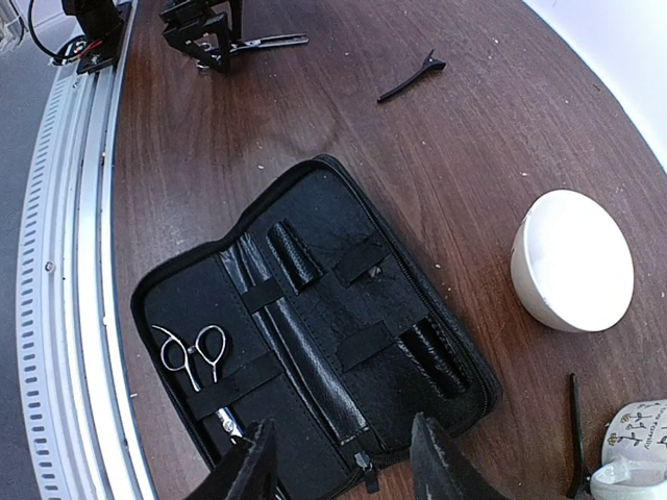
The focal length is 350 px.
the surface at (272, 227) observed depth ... 10.5 inches.
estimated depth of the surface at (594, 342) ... 10.4 inches.
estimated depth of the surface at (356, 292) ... 9.3 inches.
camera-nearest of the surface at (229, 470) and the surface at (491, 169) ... The surface at (229, 470).
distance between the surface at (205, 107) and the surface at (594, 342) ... 18.2 inches.
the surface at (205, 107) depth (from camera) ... 13.7 inches.
